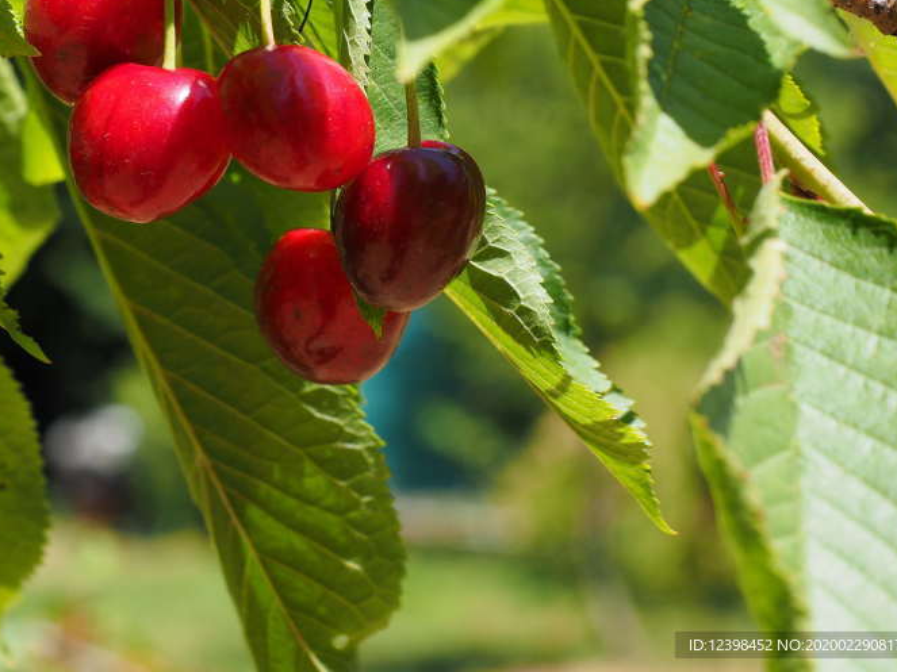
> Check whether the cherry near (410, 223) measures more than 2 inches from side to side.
No
